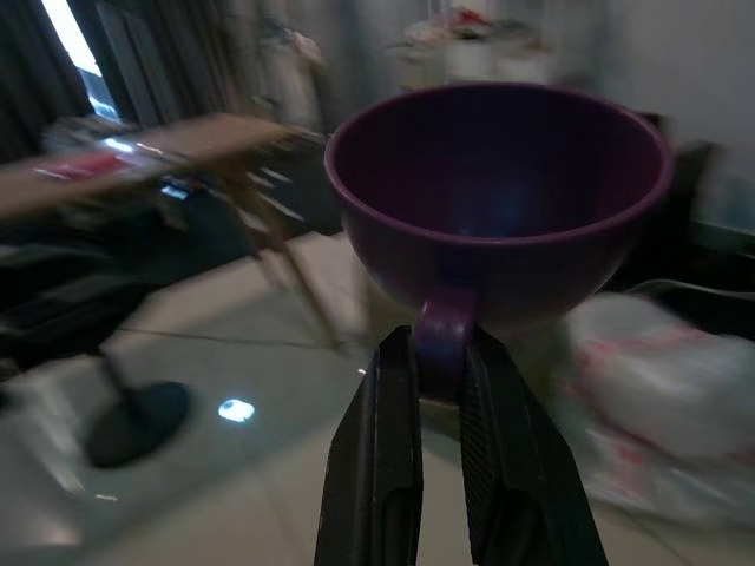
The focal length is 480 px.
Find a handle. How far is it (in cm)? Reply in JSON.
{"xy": [444, 329], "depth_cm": 9.5}
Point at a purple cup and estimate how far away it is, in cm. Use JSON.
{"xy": [497, 199], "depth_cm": 16.7}
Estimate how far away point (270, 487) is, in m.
1.014
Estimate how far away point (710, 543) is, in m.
0.762
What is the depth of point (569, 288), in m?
0.128
